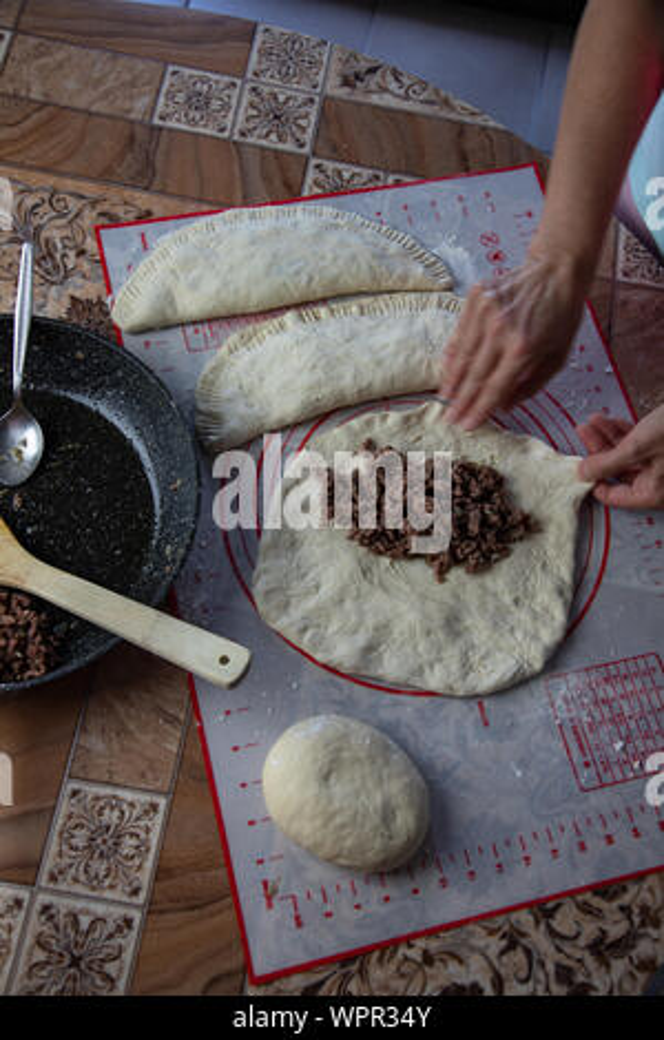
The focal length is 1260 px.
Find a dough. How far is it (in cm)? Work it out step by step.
Pixel: (268, 264)
Opposite edges: (122, 286), (428, 251)
Apparent size = sqrt((428 - 122)^2 + (286 - 251)^2) = 308 px
True size ≈ 26.4 cm
Distance from the camera = focal length * true size / apparent size = 1260 * 26.4 / 308 = 108.0 cm
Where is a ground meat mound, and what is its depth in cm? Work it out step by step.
Pixel: (468, 518)
Opposite edges: (328, 507), (538, 525)
Apparent size = sqrt((538 - 328)^2 + (525 - 507)^2) = 211 px
True size ≈ 16.6 cm
Distance from the camera = focal length * true size / apparent size = 1260 * 16.6 / 211 = 99.1 cm
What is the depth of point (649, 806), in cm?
93.1
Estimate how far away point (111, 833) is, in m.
0.889
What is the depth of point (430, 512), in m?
0.982
